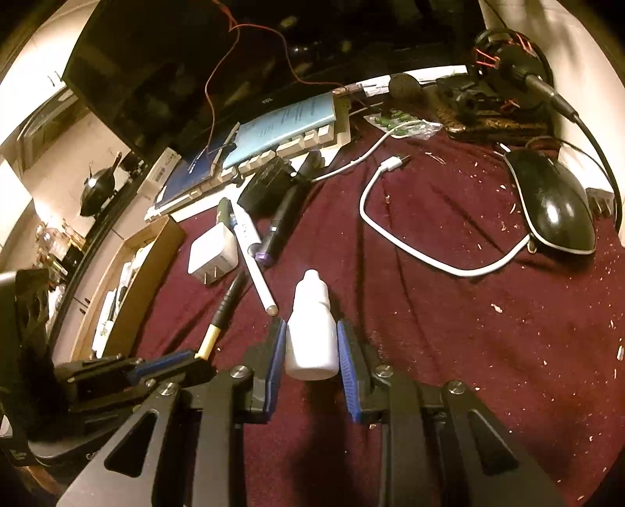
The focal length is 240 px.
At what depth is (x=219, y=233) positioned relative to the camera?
8.28 inches

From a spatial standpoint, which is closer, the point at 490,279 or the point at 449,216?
the point at 490,279

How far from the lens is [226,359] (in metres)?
0.150

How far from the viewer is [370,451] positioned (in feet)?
0.271

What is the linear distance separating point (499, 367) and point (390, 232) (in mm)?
108

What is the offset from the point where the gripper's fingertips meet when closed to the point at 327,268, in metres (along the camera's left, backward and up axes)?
(-0.009, -0.031, 0.033)

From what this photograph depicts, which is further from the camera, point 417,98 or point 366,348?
point 417,98

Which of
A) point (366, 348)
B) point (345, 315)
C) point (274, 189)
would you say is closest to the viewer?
point (366, 348)

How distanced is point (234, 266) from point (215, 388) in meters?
0.149

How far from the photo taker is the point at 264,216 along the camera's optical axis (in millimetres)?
227

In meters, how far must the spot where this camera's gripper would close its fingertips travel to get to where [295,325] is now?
0.019

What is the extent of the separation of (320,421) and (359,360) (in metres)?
0.049

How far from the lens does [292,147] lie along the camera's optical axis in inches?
10.32

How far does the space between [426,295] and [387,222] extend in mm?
62

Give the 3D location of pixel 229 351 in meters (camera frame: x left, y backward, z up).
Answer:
(0.058, -0.154, -0.063)

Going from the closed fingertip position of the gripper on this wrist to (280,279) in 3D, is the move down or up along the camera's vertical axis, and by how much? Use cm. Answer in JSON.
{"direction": "up", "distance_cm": 2.4}

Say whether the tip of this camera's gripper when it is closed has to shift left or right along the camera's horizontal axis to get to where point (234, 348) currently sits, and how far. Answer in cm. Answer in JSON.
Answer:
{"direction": "left", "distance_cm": 5.4}

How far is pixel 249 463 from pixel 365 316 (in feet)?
0.366

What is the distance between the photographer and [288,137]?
0.881 ft

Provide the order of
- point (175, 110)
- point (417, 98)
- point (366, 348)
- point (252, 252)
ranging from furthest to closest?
1. point (175, 110)
2. point (417, 98)
3. point (252, 252)
4. point (366, 348)

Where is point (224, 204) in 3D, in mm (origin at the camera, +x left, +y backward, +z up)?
(107, -275, 71)

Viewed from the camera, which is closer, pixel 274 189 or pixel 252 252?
pixel 252 252

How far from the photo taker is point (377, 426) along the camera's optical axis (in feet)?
0.293

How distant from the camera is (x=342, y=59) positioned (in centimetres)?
23.3

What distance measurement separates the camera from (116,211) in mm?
876

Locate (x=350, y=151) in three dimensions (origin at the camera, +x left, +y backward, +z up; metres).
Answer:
(-0.042, -0.237, 0.120)

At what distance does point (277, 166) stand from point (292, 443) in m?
0.218
